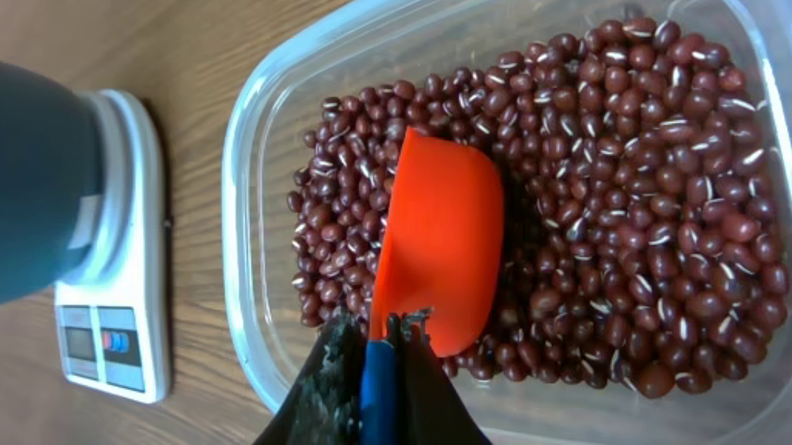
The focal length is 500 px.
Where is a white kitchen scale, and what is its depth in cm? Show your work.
Location: (110, 299)
Opposite edges: (106, 91), (114, 393)
Apparent size = sqrt((114 - 106)^2 + (393 - 91)^2) = 302 px
Real size: about 21.1 cm
Depth = focal length * real size / apparent size = 500 * 21.1 / 302 = 34.9 cm
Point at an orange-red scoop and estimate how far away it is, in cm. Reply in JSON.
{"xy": [442, 242], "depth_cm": 12.1}
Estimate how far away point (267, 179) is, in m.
0.171
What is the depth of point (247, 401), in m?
0.272
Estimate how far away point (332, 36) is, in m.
0.141
